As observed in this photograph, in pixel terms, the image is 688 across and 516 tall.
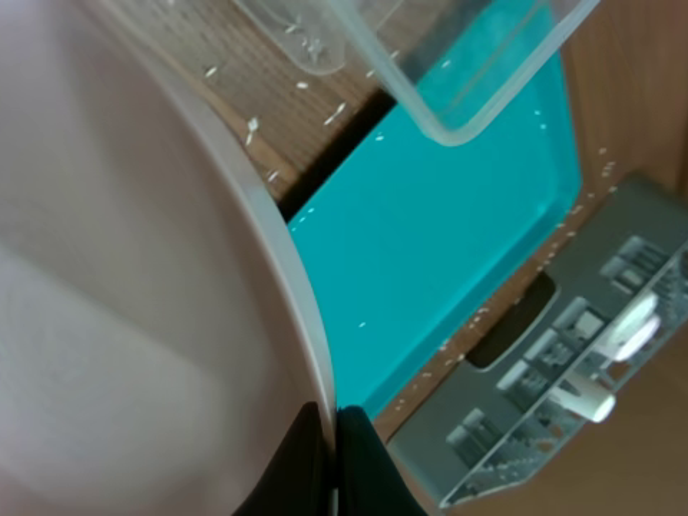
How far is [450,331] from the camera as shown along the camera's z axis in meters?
0.511

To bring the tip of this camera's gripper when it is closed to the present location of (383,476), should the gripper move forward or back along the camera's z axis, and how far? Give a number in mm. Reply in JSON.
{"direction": "back", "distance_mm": 32}

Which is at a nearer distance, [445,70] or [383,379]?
[445,70]

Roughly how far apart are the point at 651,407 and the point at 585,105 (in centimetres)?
84.8

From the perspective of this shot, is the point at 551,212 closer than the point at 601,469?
Yes

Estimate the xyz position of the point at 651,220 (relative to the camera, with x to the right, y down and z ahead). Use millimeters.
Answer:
(366, -45, 559)

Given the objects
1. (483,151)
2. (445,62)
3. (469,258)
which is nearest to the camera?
(445,62)

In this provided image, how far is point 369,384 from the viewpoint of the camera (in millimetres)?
500

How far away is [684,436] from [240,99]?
1.129 metres

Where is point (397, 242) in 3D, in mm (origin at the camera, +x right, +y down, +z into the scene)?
(43, -12, 375)

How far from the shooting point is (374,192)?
1.055ft

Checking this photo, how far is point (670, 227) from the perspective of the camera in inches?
21.52

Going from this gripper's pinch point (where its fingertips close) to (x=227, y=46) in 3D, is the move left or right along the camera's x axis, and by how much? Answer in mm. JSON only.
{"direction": "left", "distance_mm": 50}

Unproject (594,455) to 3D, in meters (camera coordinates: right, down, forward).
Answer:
(0.550, 0.434, 1.028)

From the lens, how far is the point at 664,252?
21.46 inches

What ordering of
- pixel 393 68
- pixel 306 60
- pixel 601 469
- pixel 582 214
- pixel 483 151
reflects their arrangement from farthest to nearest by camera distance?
pixel 601 469, pixel 582 214, pixel 483 151, pixel 306 60, pixel 393 68

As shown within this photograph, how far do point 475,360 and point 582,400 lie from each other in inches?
12.93

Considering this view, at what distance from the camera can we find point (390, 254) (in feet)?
1.241

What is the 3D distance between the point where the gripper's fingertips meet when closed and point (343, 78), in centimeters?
20.9

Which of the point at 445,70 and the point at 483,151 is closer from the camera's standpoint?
the point at 445,70

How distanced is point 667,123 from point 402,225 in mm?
414

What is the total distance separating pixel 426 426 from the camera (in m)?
0.628

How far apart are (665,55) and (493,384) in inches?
15.98

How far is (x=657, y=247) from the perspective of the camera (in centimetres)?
54.9

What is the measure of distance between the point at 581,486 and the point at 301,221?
1053mm

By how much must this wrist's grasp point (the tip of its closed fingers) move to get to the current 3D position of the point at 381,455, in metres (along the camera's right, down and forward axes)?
(0.009, -0.004, -0.025)

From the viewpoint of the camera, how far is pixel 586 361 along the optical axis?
823 millimetres
